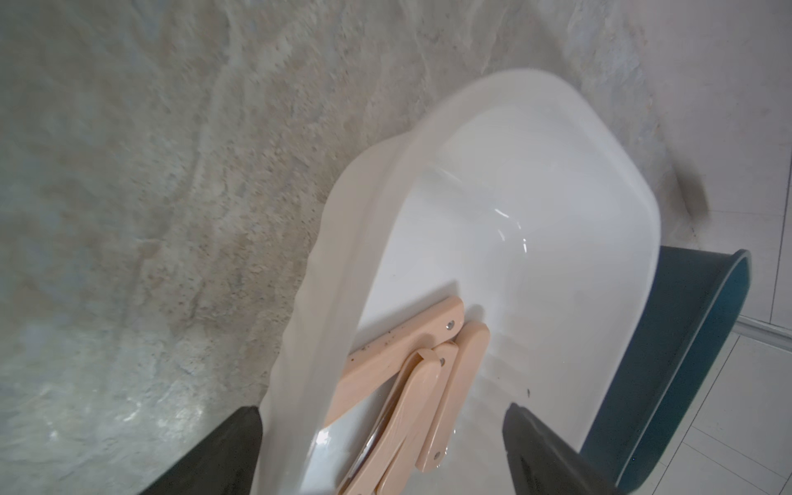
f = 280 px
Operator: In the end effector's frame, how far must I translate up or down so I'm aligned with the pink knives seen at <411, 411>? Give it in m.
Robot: down by 0.058
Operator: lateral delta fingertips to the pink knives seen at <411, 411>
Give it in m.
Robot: right by 0.015
